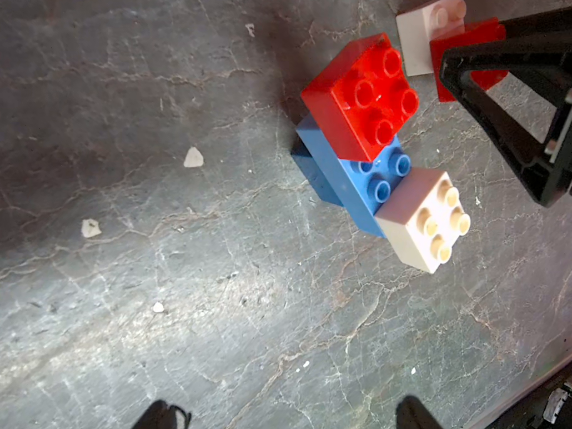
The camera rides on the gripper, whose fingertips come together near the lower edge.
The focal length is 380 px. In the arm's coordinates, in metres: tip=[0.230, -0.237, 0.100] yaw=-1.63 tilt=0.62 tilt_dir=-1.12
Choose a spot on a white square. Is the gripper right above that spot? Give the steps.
White square: at (428, 218)
Spot straight below the gripper: (180, 294)
Gap right in the image ≈ 0.086 m
Gap up in the image ≈ 0.034 m
Image right, in the arm's axes = (cos(yaw), sin(yaw)) = (cos(-1.63), sin(-1.63)) = (-0.059, -0.998)
Image up, in the arm's axes = (-sin(yaw), cos(yaw)) = (0.998, -0.059)
Move = gap right × image right + gap up × image up = 0.086 × (-0.059, -0.998) + 0.034 × (0.998, -0.059) = (0.029, -0.088) m
Target = tip + move = (0.230, -0.237) + (0.029, -0.088) = (0.259, -0.325) m
Length of the move = √(0.029² + (-0.088)²) = 0.093 m
Lined up (within 0.02 m)? 0.093 ≥ 0.02, so no
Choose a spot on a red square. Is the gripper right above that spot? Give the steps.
Red square: at (361, 97)
Spot straight below the gripper: (180, 294)
Gap right in the image ≈ 0.049 m
Gap up in the image ≈ 0.078 m
Image right, in the arm's axes = (cos(yaw), sin(yaw)) = (cos(-1.63), sin(-1.63)) = (-0.059, -0.998)
Image up, in the arm's axes = (-sin(yaw), cos(yaw)) = (0.998, -0.059)
Move = gap right × image right + gap up × image up = 0.049 × (-0.059, -0.998) + 0.078 × (0.998, -0.059) = (0.075, -0.054) m
Target = tip + move = (0.230, -0.237) + (0.075, -0.054) = (0.305, -0.291) m
Length of the move = √(0.075² + (-0.054)²) = 0.092 m
Lined up (within 0.02 m)? 0.092 ≥ 0.02, so no
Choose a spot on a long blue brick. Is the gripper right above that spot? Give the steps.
Long blue brick: at (375, 175)
Spot straight below the gripper: (180, 294)
Gap right in the image ≈ 0.078 m
Gap up in the image ≈ 0.050 m
Image right, in the arm's axes = (cos(yaw), sin(yaw)) = (cos(-1.63), sin(-1.63)) = (-0.059, -0.998)
Image up, in the arm's axes = (-sin(yaw), cos(yaw)) = (0.998, -0.059)
Move = gap right × image right + gap up × image up = 0.078 × (-0.059, -0.998) + 0.050 × (0.998, -0.059) = (0.045, -0.081) m
Target = tip + move = (0.230, -0.237) + (0.045, -0.081) = (0.275, -0.318) m
Length of the move = √(0.045² + (-0.081)²) = 0.093 m
Lined up (within 0.02 m)? 0.093 ≥ 0.02, so no
